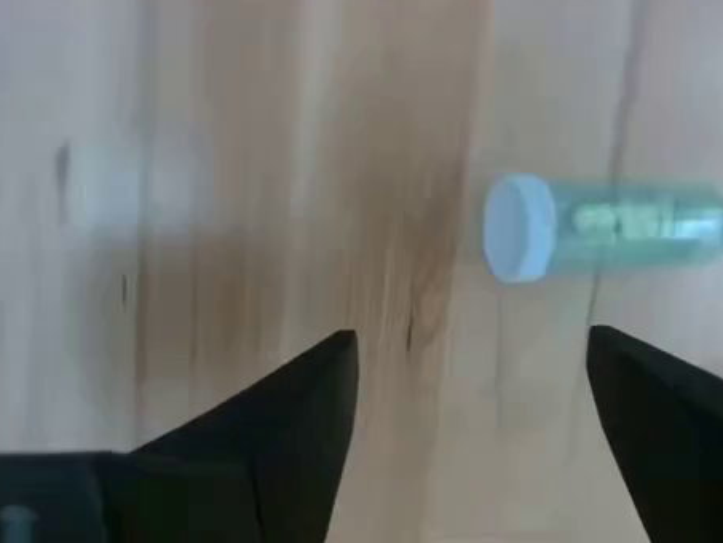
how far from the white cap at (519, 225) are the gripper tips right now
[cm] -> 4.3
